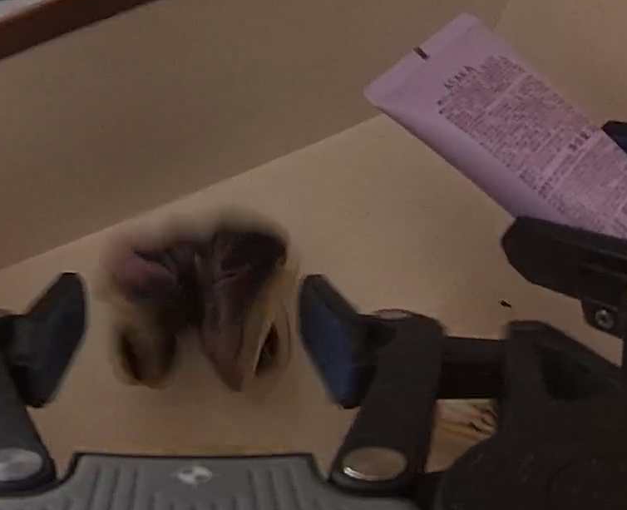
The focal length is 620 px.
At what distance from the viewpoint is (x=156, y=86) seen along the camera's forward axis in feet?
0.534

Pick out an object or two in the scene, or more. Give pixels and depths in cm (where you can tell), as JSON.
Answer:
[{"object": "blurred dark purple fabric scrunchie", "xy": [197, 304]}, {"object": "open white-lined cardboard box", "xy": [56, 140], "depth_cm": 16.1}]

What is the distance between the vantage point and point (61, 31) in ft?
0.417

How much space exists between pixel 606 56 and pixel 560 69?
2.7 centimetres

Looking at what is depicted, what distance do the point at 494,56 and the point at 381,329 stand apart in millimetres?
94

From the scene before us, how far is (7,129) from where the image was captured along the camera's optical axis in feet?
0.476

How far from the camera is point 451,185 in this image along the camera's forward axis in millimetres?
247

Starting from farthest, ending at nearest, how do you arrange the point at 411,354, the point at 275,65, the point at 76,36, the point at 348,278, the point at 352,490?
the point at 348,278 > the point at 275,65 > the point at 76,36 > the point at 411,354 > the point at 352,490

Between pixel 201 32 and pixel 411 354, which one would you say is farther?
pixel 201 32

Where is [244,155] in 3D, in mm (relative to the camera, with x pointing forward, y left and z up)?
(225, 25, 36)

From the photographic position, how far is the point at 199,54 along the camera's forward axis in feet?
0.525

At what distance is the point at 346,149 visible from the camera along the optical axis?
24.7cm

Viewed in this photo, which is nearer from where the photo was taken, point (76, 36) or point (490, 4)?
point (76, 36)

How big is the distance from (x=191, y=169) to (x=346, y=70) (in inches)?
2.54

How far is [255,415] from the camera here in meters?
0.218

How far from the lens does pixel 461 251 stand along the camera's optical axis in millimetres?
239

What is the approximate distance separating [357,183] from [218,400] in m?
0.098

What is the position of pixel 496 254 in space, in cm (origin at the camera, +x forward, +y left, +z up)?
(24.1, -7.3, -0.2)
